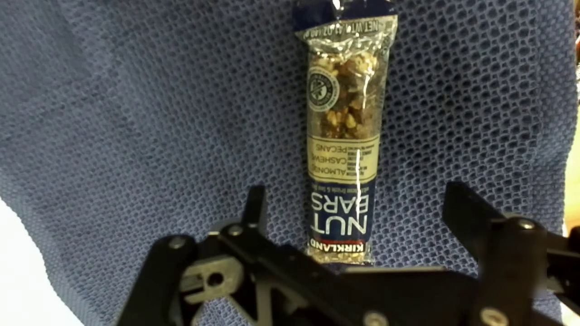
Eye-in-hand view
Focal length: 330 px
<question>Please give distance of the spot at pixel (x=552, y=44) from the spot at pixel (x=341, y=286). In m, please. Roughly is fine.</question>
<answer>0.15 m</answer>
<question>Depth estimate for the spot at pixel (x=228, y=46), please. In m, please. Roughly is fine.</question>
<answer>0.17 m</answer>
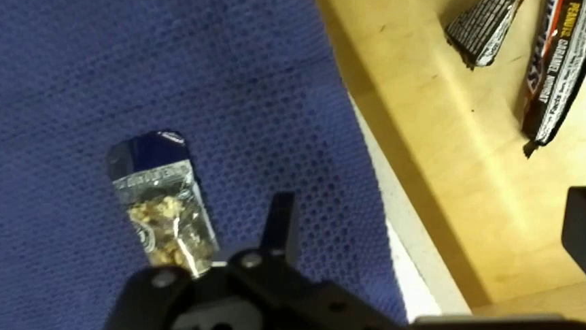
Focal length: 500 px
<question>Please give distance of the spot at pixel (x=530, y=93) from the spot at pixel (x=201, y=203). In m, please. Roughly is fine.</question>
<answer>0.21 m</answer>
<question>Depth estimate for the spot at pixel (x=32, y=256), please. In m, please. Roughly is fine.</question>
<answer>0.30 m</answer>
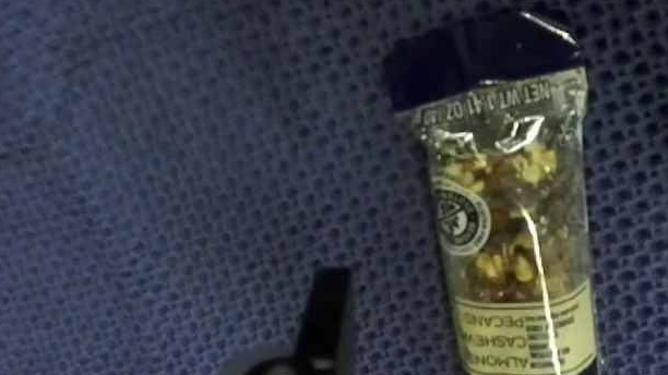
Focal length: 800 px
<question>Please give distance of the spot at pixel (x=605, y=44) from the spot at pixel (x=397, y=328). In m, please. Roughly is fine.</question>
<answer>0.10 m</answer>
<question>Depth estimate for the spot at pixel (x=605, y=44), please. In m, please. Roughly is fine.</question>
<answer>0.18 m</answer>
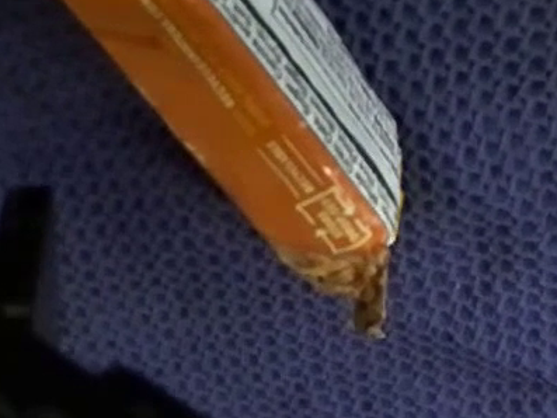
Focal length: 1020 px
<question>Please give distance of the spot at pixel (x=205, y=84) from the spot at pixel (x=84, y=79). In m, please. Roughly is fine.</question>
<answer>0.05 m</answer>
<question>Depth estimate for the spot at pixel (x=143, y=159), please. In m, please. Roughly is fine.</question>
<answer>0.23 m</answer>
